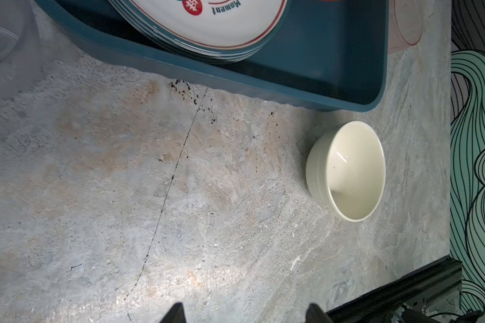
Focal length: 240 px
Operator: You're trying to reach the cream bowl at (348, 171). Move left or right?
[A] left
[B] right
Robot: [B]
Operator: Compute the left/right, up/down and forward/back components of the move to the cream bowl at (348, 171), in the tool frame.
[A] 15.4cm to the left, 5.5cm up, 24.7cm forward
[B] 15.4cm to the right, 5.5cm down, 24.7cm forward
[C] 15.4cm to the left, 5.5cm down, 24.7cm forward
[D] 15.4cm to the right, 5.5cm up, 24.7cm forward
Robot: [B]
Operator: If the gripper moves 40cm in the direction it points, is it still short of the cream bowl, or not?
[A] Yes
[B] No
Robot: [B]
